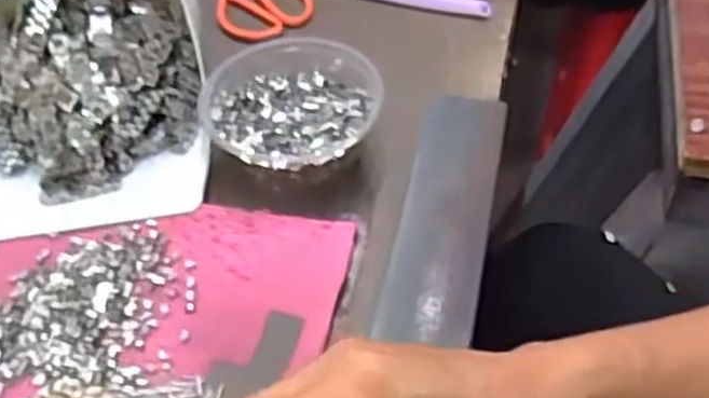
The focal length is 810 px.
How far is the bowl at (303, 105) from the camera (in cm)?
48.6
